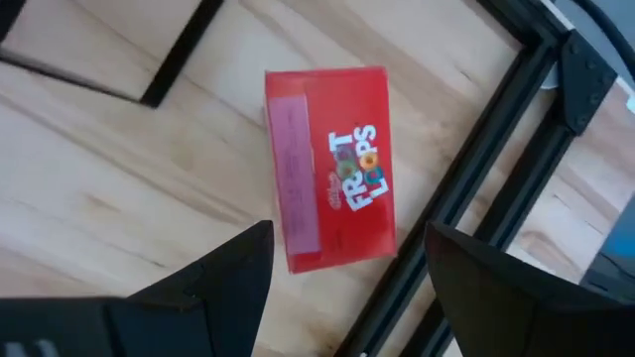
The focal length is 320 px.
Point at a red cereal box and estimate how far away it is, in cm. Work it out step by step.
Pixel: (327, 104)
Edge pixels: (325, 70), (336, 265)
Apparent span = √((336 - 325)² + (265 - 70)²) = 195 px
Real span ≈ 6.9 cm
Distance from the camera = focal length · real span / apparent span = 320 · 6.9 / 195 = 11.3 cm
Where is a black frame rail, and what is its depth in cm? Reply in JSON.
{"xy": [554, 44], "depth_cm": 24.9}
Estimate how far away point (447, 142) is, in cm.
26.0
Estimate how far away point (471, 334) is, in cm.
7.9
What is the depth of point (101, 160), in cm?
20.2
